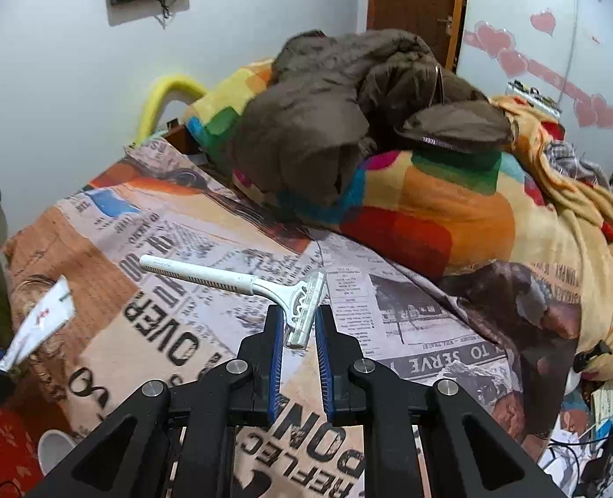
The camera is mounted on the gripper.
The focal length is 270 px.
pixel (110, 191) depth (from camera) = 0.414 m
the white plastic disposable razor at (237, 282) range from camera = 0.125 m
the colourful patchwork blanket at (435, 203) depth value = 0.347 m
